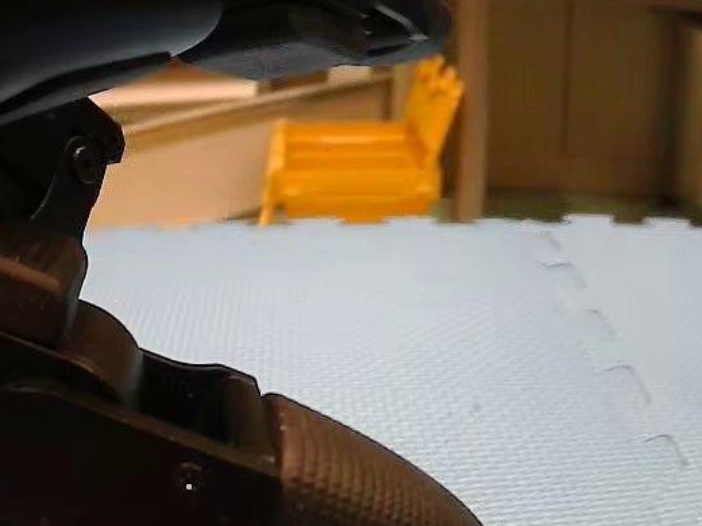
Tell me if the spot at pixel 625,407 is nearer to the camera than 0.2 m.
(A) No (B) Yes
(A)

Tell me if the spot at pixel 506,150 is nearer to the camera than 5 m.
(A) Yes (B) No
(A)

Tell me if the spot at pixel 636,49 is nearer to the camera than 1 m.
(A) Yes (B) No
(B)

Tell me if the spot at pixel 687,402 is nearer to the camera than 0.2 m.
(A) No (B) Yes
(A)

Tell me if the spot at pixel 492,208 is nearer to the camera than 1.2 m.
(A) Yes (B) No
(B)

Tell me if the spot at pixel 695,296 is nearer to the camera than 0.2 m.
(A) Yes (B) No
(B)

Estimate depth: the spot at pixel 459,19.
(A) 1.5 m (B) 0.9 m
(A)

